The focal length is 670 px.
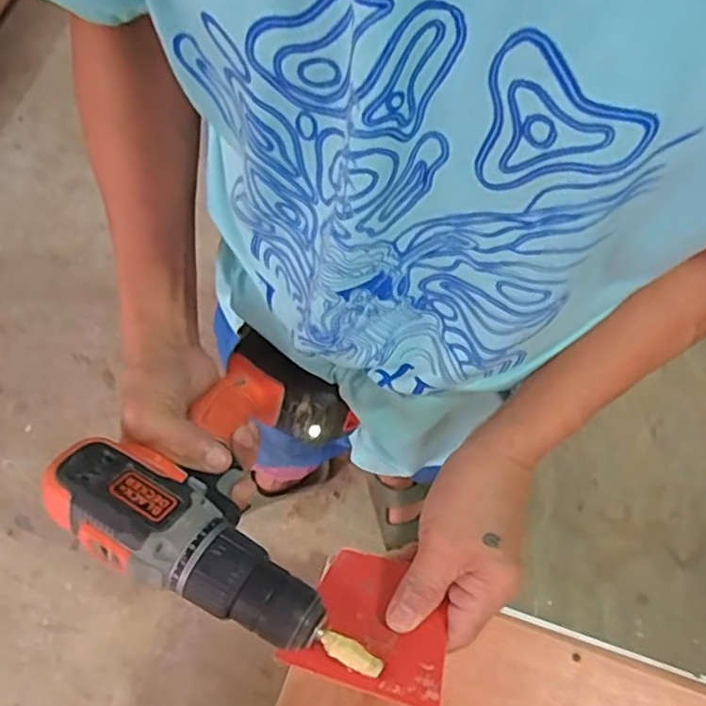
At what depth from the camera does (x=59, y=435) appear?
4.686ft

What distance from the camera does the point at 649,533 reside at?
1.319m

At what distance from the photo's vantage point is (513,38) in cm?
21.0

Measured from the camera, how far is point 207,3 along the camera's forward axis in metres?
0.254

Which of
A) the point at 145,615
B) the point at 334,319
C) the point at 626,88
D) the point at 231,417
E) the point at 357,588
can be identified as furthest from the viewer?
the point at 145,615

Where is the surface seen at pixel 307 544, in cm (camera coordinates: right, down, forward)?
(-8.8, 37.7, 128.4)

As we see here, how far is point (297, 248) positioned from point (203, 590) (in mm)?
203

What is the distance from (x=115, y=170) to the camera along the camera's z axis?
0.450m

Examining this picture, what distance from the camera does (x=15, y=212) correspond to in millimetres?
1575

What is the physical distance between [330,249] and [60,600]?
1.228 metres

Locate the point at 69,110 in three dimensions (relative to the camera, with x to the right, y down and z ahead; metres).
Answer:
(-0.688, -0.584, 1.682)

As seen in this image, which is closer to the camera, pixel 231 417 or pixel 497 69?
pixel 497 69

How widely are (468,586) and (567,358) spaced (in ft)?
0.482

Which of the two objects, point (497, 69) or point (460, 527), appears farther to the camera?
point (460, 527)

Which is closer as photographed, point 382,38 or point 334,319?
point 382,38

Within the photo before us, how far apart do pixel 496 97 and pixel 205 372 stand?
0.317 meters

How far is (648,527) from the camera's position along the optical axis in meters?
1.325

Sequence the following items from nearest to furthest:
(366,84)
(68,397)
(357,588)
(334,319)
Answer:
(366,84), (334,319), (357,588), (68,397)

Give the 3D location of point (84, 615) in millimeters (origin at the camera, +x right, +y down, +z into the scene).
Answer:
(-518, 509, 1262)

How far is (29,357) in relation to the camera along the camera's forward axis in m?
1.474

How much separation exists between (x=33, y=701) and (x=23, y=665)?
0.069 meters

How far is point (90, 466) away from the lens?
403mm

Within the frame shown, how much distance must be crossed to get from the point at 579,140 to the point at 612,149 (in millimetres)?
11
